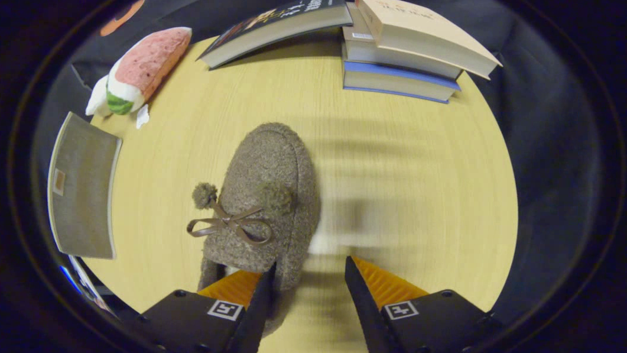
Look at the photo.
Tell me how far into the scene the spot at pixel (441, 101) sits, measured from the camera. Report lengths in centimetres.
Roughly 22.2 centimetres
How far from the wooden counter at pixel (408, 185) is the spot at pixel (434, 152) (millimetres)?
Roughly 66 millimetres
